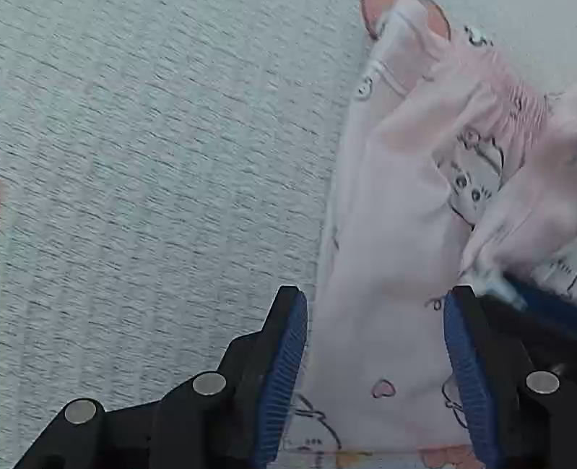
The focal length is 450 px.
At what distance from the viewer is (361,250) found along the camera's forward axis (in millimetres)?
169

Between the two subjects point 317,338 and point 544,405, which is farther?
point 317,338

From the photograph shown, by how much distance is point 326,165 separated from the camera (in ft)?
0.565

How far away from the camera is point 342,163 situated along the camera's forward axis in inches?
6.76

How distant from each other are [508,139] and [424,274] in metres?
0.083

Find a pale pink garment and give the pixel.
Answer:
[419,168]

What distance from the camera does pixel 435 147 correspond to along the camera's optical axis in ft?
0.586

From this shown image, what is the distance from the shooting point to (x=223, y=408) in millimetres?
81

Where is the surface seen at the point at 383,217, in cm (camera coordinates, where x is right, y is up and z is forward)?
(3.7, 0.7, 17.3)

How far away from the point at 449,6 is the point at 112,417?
23.5 cm

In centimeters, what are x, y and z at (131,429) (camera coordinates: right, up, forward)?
(-3.2, -3.9, 7.9)

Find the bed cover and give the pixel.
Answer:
[94,30]

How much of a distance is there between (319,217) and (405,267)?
0.132 ft

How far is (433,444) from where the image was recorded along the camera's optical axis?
0.178m

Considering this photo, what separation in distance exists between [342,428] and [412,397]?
33 mm

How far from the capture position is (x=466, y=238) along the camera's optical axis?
181 millimetres

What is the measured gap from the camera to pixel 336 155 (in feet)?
0.571

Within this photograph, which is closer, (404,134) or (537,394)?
(537,394)

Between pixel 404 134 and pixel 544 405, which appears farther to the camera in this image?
pixel 404 134
